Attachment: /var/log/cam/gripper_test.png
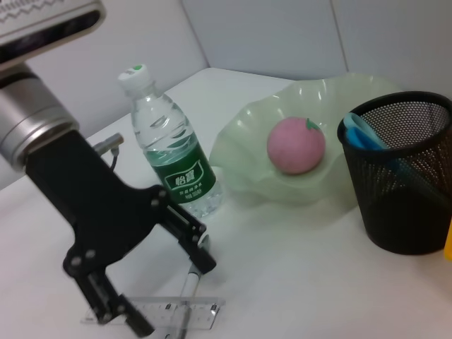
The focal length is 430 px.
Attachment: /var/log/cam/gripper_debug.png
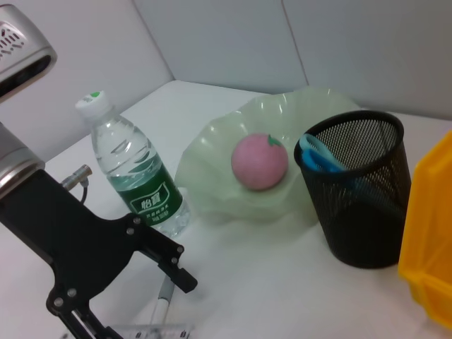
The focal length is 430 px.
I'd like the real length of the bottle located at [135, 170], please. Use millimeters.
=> About 179 mm
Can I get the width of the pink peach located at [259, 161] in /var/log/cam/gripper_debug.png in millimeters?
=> About 63 mm
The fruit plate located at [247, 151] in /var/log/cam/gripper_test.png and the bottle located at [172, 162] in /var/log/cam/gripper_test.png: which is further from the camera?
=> The fruit plate
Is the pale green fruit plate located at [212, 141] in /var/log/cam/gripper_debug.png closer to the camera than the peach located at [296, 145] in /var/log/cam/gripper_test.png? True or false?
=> False
